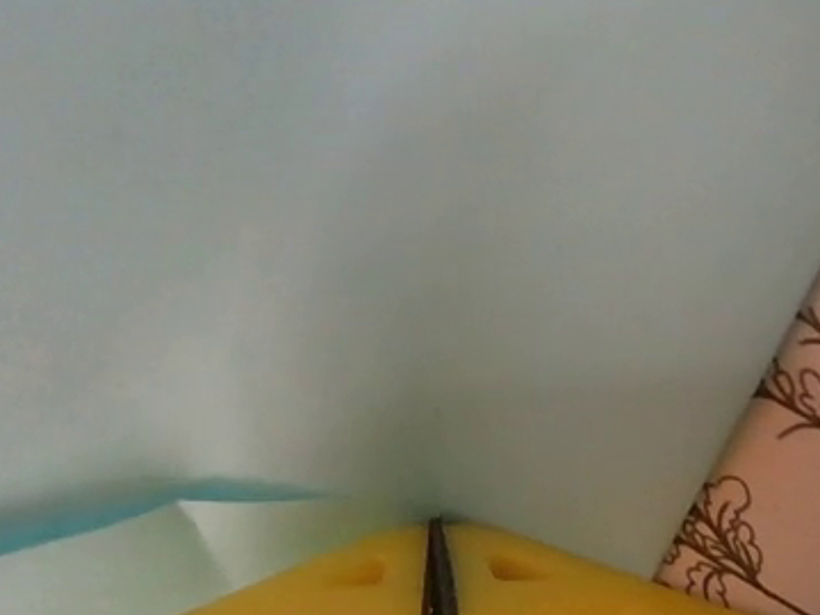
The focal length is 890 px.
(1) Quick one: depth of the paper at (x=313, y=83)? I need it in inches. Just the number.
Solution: 2.8
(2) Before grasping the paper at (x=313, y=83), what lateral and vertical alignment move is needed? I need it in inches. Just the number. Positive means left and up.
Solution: +0.4, +2.0
